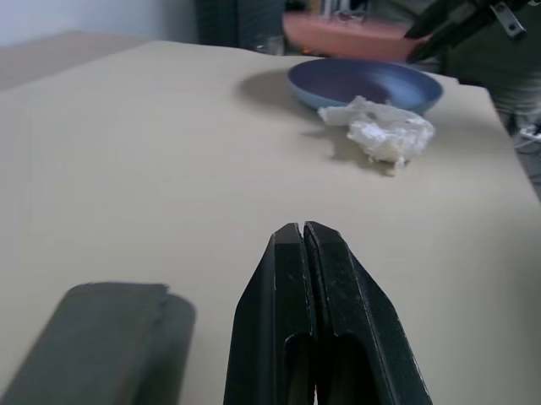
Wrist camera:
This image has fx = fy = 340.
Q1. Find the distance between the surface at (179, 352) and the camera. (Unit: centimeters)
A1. 15.4 cm

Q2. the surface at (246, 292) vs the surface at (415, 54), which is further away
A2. The surface at (415, 54)

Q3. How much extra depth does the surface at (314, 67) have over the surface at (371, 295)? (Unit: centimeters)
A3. 38.5 cm

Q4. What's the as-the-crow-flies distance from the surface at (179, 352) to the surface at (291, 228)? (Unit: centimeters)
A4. 10.3 cm

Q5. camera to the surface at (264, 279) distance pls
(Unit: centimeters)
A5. 7.0 cm

